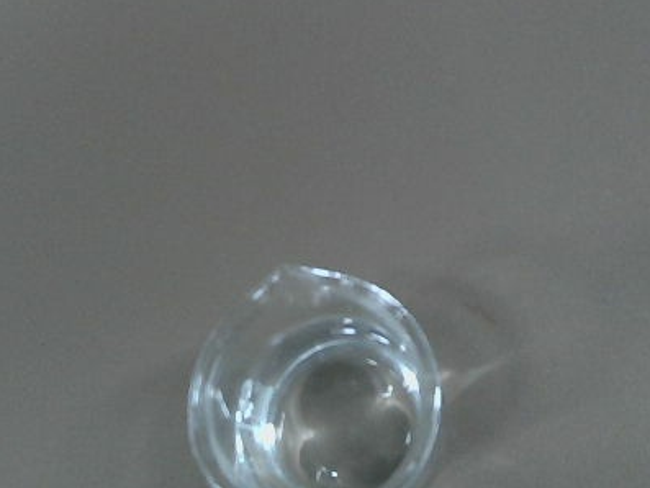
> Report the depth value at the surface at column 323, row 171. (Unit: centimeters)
22.9 cm.
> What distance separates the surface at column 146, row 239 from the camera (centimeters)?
23.3 cm.
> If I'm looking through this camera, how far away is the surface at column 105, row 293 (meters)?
0.229 m.
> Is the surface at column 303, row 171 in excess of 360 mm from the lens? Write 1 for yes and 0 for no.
0
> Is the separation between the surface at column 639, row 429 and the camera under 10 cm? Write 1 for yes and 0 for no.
0
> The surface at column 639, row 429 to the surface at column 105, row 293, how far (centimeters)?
15.3 cm.
